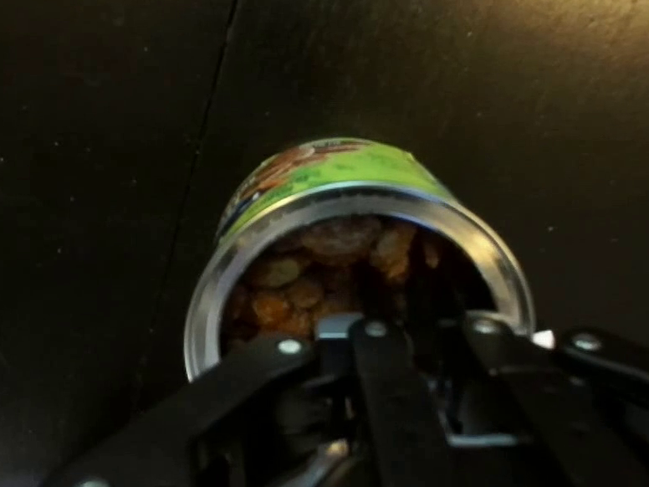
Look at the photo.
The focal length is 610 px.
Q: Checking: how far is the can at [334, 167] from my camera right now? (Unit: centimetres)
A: 15.1 cm
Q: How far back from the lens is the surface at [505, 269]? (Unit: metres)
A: 0.143 m
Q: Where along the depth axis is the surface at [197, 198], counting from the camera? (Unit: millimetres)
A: 200 mm
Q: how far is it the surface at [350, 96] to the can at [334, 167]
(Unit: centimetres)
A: 4.8 cm
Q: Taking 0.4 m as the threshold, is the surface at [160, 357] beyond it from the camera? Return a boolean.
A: False
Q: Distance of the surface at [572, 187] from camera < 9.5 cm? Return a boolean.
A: False
